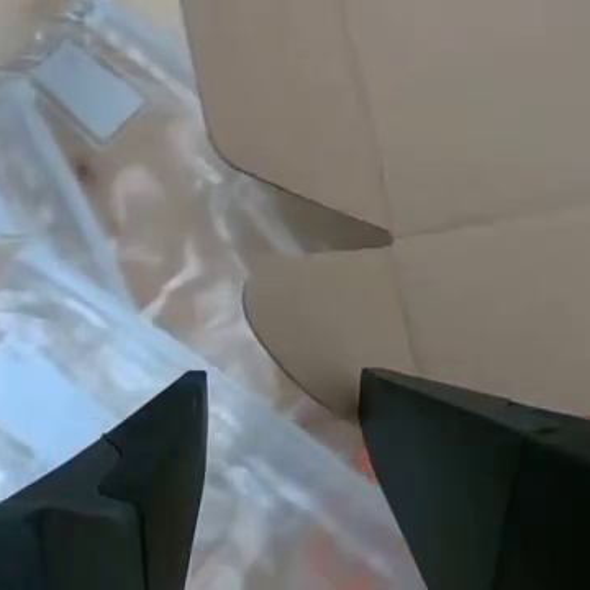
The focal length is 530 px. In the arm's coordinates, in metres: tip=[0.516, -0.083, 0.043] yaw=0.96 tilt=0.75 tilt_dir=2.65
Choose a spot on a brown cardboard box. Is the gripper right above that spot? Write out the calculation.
Brown cardboard box: pixel (466, 163)
Spot straight below the gripper: (288, 419)
Error right in the image: about 0.048 m
Error up in the image: about 0.060 m
Image right, in the arm's axes = (cos(yaw), sin(yaw)) = (cos(0.96), sin(0.96)) = (0.574, 0.819)
Image up, in the arm's axes = (-sin(yaw), cos(yaw)) = (-0.819, 0.574)
Move = error right * image right + error up * image up = 0.048 * (0.574, 0.819) + 0.060 * (-0.819, 0.574) = (-0.022, 0.074) m
New position = tip + move = (0.516, -0.083) + (-0.022, 0.074) = (0.494, -0.009) m
Distance to move = sqrt((-0.022)^2 + 0.074^2) = 0.077 m
Lined up (within 0.02 m)? 0.077 >= 0.02, so no
